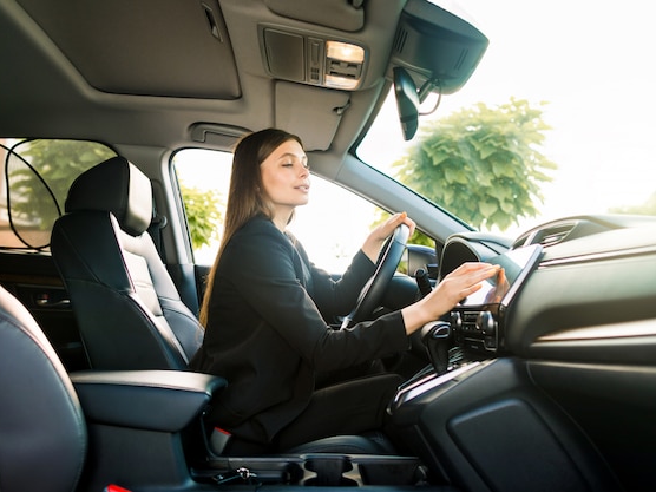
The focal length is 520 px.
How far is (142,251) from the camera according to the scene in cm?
199

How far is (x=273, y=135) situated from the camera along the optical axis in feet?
5.60

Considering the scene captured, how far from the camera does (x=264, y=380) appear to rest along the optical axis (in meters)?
1.32

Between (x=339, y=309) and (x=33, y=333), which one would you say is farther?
(x=339, y=309)

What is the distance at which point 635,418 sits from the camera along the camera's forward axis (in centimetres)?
84

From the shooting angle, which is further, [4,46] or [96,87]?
[96,87]

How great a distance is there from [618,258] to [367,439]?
0.78 meters

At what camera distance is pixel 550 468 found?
3.32 feet

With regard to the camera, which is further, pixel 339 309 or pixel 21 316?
pixel 339 309

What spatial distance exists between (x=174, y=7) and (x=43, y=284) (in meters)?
1.67

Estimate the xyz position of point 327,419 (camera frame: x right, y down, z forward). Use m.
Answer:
(0.00, 0.45, 1.36)

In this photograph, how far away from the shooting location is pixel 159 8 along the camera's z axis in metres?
1.85

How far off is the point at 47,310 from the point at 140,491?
190cm

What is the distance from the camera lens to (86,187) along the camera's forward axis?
1707 millimetres

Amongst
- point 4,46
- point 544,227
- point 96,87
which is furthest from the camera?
point 96,87

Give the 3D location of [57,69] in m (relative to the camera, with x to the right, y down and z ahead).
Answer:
(-1.15, -0.75, 2.21)

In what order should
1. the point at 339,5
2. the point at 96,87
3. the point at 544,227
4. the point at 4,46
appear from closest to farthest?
the point at 544,227 → the point at 339,5 → the point at 4,46 → the point at 96,87

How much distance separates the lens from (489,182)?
2.09 m

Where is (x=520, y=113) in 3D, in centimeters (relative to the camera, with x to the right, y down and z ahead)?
(75, -52, 204)

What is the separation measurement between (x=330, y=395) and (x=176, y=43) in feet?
4.90

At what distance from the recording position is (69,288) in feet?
5.21

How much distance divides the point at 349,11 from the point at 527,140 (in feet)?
2.77

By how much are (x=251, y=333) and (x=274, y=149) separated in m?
0.62
